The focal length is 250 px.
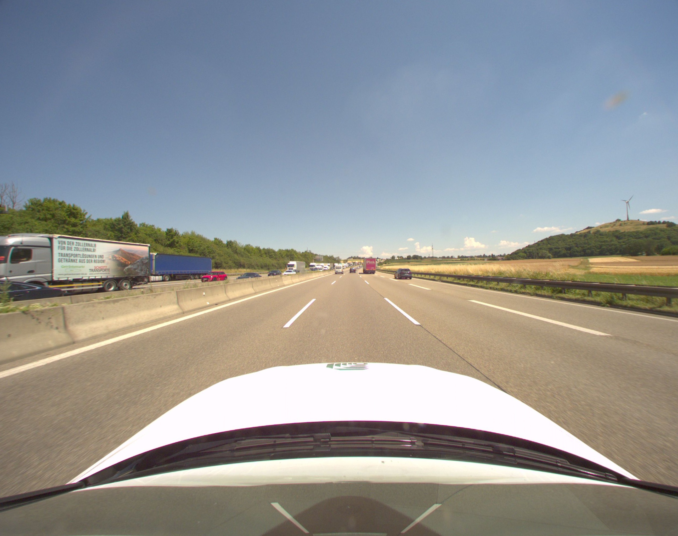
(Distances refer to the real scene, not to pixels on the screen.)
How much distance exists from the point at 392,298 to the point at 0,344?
11580mm

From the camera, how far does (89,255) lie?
17.7m

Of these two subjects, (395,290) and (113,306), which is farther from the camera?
(395,290)

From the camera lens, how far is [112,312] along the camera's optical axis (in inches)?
253

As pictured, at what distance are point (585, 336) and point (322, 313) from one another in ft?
22.1

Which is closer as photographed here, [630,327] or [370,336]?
[370,336]

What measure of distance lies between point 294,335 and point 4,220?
45.8 meters

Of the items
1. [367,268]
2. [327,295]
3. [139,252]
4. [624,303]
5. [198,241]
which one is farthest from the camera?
[198,241]

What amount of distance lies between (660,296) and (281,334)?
486 inches

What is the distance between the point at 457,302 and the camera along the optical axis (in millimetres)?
10706

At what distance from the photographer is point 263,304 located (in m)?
11.0

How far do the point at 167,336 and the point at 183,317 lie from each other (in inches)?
99.8

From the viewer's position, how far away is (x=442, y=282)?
25.8 metres

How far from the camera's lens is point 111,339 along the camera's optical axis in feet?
18.6

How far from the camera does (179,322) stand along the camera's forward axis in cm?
737

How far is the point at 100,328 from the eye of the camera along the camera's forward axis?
5992 mm

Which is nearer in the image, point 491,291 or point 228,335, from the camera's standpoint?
point 228,335

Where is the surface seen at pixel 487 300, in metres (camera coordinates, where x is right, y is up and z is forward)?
(6.45, -1.51, 11.39)

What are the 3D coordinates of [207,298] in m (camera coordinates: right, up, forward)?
(-5.78, -1.34, 10.73)

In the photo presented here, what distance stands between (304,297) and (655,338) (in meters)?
11.7

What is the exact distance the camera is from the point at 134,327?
267 inches

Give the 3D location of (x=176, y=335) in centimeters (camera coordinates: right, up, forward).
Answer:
(-394, -162, 600)

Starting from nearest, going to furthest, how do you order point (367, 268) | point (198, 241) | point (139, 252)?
point (139, 252) < point (367, 268) < point (198, 241)
